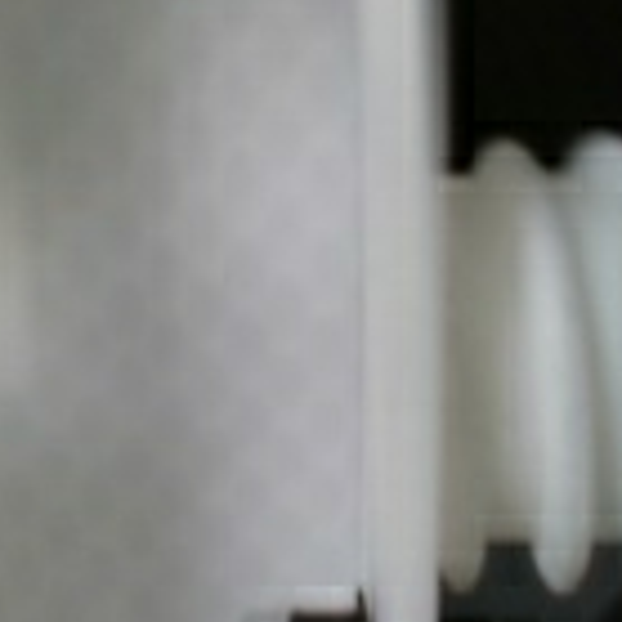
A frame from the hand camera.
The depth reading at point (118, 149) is 106 millimeters.
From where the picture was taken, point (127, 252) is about 109 millimeters away.
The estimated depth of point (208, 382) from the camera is 112 millimeters.
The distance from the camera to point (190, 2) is 101 millimeters.
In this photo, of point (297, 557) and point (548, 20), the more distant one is point (297, 557).
